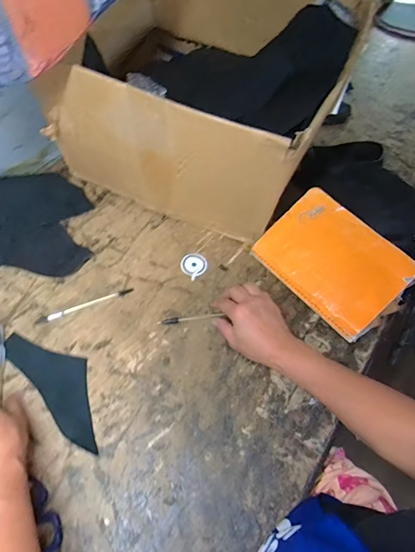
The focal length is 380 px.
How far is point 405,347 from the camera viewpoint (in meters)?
0.521

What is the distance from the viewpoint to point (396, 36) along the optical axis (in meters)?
0.971

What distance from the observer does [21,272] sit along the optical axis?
0.574 m

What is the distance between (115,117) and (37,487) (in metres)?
0.444

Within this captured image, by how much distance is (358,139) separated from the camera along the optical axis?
0.768m

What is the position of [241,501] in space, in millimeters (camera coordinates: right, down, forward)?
(38, 255, 436)

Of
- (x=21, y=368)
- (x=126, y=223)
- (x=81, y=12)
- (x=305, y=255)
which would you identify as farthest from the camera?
(x=126, y=223)

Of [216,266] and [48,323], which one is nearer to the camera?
[48,323]

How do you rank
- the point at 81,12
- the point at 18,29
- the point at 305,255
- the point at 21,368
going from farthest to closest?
the point at 305,255 > the point at 21,368 > the point at 81,12 > the point at 18,29

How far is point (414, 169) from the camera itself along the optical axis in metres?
0.718

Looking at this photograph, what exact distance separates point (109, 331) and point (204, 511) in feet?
0.822

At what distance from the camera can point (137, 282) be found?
57.5cm

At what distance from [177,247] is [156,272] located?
2.29 inches

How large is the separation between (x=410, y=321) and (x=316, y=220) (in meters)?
0.193

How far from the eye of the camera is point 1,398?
1.571 feet

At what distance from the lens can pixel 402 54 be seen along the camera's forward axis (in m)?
0.916

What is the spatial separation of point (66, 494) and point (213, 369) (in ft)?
0.719

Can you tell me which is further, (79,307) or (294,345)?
(79,307)

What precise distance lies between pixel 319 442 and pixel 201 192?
1.208 ft

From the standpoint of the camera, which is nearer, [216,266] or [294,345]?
[294,345]

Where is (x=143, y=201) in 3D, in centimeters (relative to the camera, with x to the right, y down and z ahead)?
(-10.7, -12.4, 63.5)

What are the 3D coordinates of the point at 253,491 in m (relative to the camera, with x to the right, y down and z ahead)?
(0.053, 0.247, 0.441)

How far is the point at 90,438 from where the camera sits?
0.461 m
